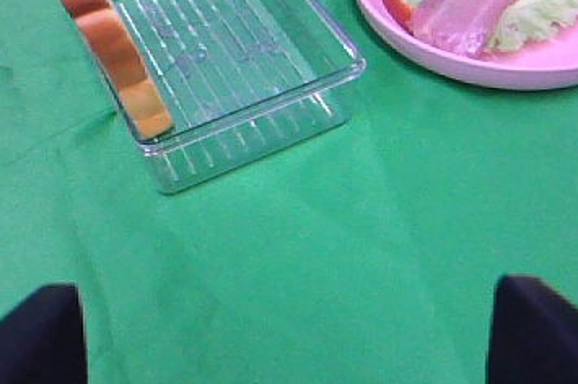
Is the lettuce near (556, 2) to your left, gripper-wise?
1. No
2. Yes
1
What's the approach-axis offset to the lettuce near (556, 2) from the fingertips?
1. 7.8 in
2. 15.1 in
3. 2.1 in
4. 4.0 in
2
